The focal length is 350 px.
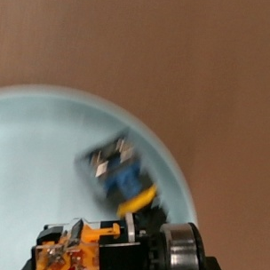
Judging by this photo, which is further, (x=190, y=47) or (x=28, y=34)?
(x=190, y=47)

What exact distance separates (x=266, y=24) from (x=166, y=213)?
16.9 centimetres

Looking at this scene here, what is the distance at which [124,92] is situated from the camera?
228 millimetres

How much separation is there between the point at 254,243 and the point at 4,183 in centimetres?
17.3

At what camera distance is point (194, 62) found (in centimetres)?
24.3

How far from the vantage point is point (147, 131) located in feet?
0.751

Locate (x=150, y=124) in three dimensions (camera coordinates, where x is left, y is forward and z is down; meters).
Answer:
(-0.011, 0.230, -0.007)

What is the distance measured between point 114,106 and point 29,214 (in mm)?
85

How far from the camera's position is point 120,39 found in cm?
23.1

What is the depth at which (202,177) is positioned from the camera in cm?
23.6

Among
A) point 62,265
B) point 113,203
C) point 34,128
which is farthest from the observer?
point 34,128

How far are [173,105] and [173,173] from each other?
5.1 cm

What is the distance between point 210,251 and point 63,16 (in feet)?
0.604

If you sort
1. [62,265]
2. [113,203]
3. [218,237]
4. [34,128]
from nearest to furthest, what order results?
[62,265] < [113,203] < [34,128] < [218,237]

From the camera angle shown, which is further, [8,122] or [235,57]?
[235,57]

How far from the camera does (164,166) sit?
0.210 m

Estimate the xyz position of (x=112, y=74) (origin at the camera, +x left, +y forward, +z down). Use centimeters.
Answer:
(1.5, 22.7, -4.0)

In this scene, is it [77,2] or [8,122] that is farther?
[77,2]

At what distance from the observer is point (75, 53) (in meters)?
0.222

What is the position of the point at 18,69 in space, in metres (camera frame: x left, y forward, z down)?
(0.071, 0.212, -0.040)

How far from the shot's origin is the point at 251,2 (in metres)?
0.262

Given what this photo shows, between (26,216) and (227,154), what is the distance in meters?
0.139

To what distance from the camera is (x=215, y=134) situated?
242 millimetres
